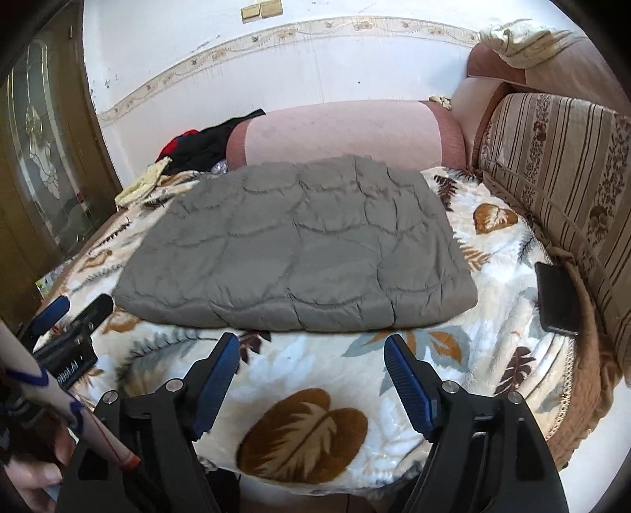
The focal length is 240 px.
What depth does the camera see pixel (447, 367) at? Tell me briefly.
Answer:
224 millimetres.
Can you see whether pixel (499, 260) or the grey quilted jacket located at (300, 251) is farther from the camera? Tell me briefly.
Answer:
Looks like pixel (499, 260).
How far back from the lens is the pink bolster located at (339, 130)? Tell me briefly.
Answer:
Roughly 642 millimetres.
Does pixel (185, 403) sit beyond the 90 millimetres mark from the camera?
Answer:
no
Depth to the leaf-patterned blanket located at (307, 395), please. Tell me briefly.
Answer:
The leaf-patterned blanket located at (307, 395) sits about 236 millimetres away.
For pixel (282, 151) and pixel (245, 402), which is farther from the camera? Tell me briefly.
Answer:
I'd go with pixel (282, 151).
